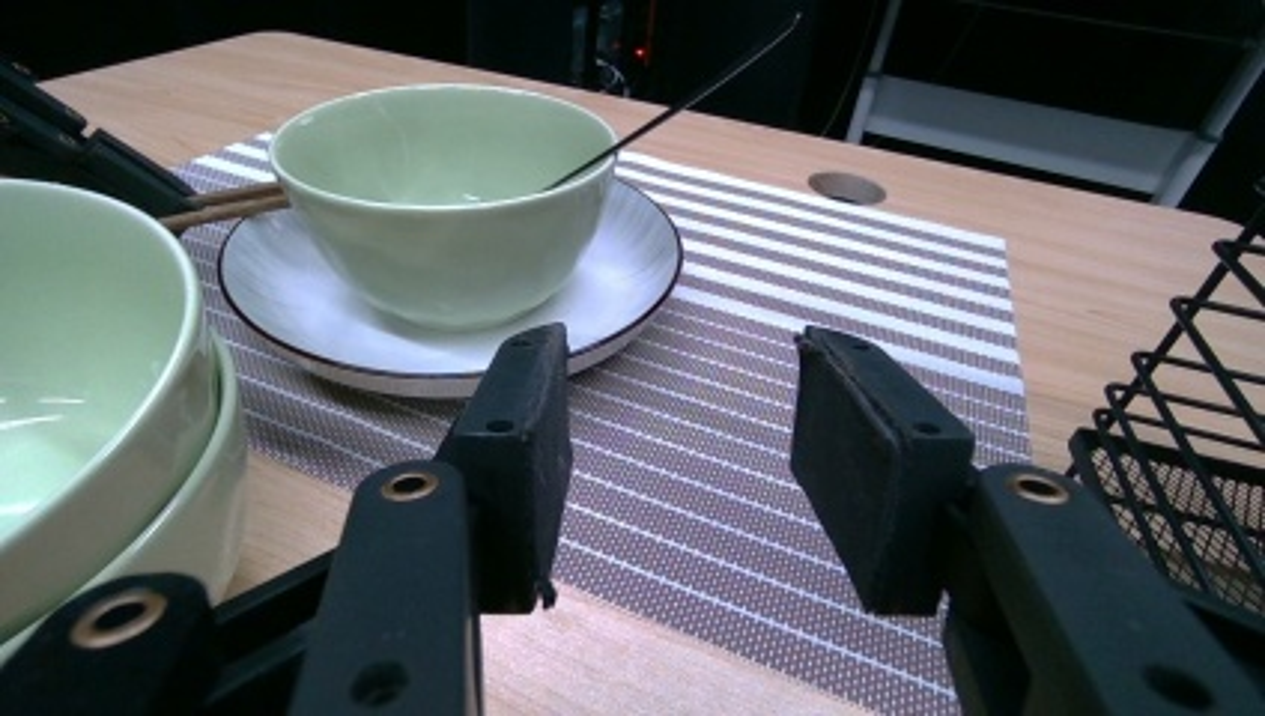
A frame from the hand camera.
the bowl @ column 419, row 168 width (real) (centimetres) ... 10
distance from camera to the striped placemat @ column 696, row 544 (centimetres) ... 19
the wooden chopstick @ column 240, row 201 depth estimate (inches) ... 10
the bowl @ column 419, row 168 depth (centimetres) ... 28
